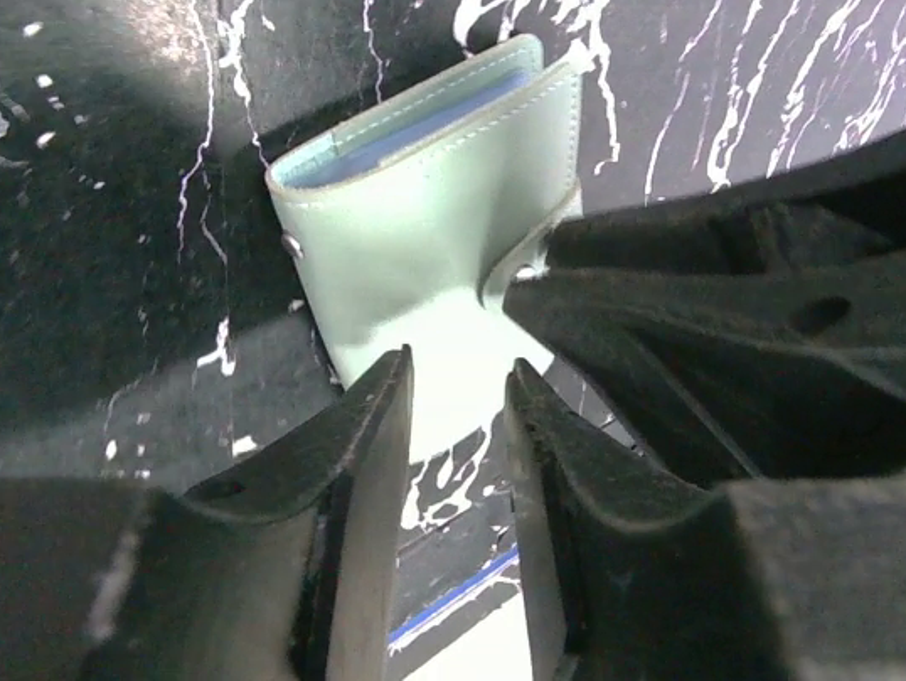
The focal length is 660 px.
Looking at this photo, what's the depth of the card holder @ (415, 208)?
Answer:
13.8 centimetres
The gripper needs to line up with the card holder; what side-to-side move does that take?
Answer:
Left by 0.9 centimetres
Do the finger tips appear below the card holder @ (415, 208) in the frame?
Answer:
Yes
